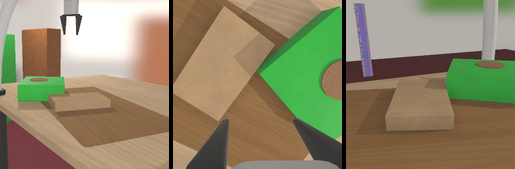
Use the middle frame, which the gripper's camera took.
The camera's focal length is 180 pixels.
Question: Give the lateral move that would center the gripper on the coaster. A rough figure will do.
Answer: 202mm right.

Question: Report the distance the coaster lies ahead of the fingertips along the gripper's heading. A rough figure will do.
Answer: 216mm.

